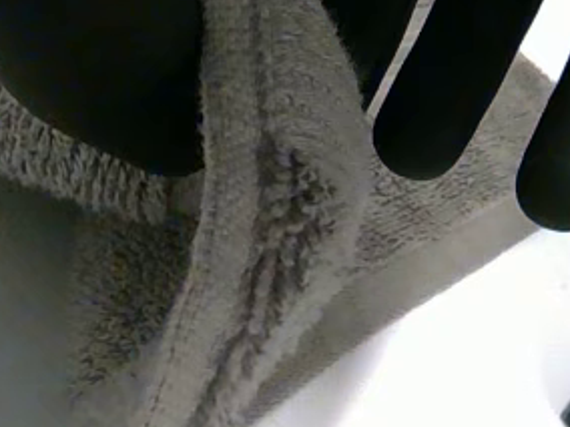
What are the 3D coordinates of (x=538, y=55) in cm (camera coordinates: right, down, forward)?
(13.7, -8.6, 42.0)

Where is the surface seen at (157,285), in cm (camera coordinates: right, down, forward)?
(-2.7, 1.5, 17.0)

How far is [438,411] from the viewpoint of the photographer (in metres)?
0.221

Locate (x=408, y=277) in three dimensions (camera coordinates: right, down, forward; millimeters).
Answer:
(39, 20, 246)

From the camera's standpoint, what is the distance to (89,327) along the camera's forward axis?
17.1 cm

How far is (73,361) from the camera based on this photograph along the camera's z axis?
16.8 centimetres

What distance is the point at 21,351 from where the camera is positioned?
163 mm

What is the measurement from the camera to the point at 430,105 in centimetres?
13.2

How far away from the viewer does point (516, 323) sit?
263mm

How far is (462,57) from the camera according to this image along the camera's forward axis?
0.130m

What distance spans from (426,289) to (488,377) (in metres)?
0.033

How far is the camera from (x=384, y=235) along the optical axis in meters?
0.251

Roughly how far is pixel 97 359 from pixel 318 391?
0.060 m

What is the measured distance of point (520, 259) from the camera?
28.7 cm

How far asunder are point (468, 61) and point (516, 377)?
14.7 cm
